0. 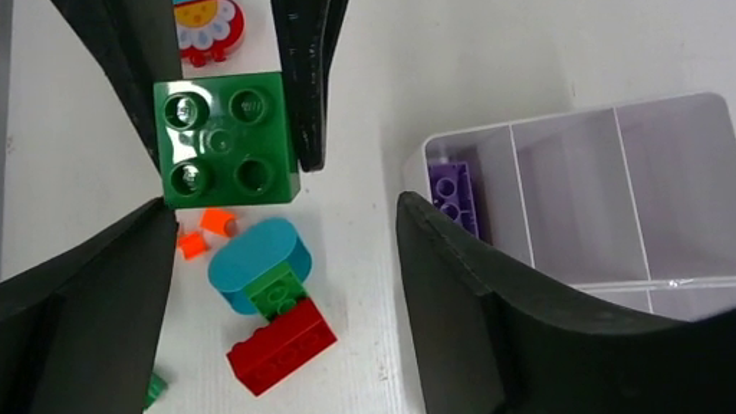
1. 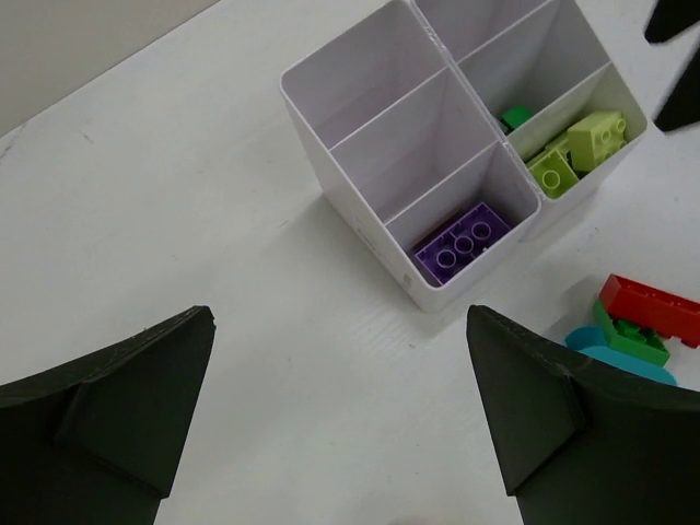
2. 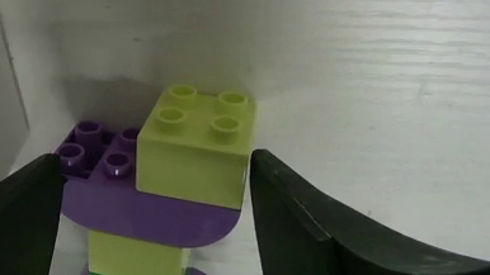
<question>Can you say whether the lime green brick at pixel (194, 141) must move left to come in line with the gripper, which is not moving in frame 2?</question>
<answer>yes</answer>
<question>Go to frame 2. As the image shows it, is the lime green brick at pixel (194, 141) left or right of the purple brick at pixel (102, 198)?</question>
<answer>right</answer>
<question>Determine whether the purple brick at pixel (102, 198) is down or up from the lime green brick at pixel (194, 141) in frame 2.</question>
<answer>down</answer>
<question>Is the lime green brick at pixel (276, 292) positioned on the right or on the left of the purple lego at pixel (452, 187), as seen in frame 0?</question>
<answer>left</answer>
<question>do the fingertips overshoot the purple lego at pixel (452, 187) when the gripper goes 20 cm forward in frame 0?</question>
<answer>yes</answer>
